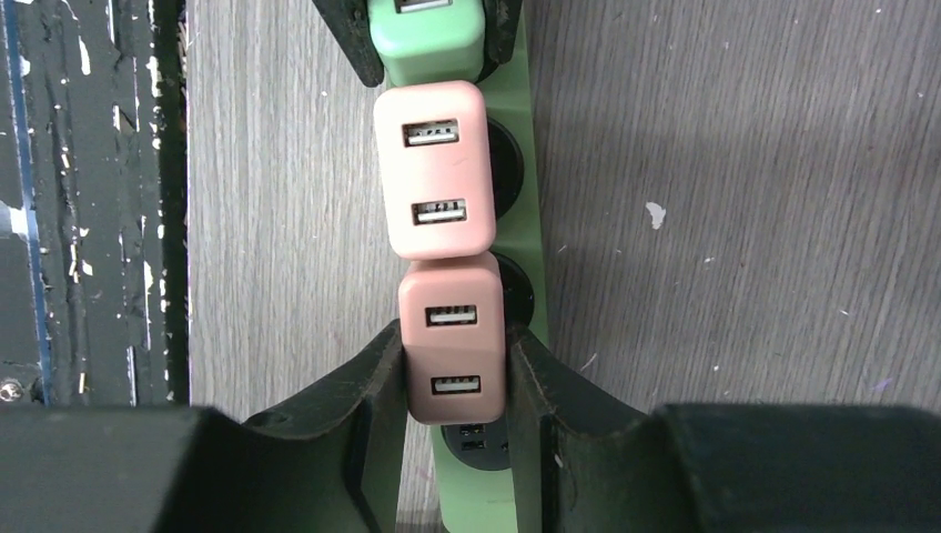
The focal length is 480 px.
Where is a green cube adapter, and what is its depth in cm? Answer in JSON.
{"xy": [426, 32], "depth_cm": 10.4}
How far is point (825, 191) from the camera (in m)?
0.175
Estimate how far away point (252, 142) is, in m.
0.193
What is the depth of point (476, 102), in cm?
10.9
